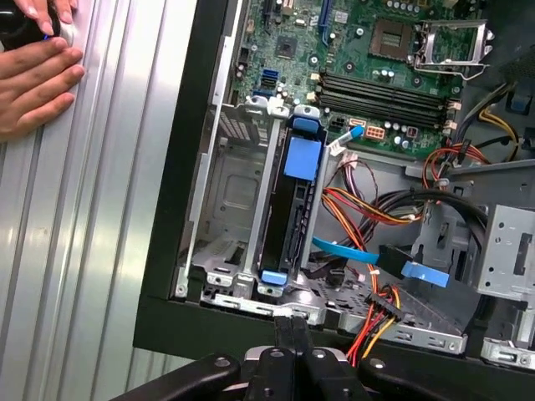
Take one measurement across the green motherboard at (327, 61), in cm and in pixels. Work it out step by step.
Physical size ≈ 24.3 cm
Opposite edges: (241, 47), (462, 83)
Size in the image = √((462 − 241)² + (83 − 47)²) = 224 px
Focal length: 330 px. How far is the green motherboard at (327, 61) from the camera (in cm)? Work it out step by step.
Distance from the camera = focal length × physical size ÷ size in the image = 330 × 24.3 ÷ 224 = 35.8 cm
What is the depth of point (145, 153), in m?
0.382
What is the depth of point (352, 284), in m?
0.360
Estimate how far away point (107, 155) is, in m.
0.382
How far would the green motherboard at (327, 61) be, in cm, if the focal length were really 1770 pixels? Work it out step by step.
Distance from the camera = focal length × physical size ÷ size in the image = 1770 × 24.3 ÷ 224 = 192.0 cm
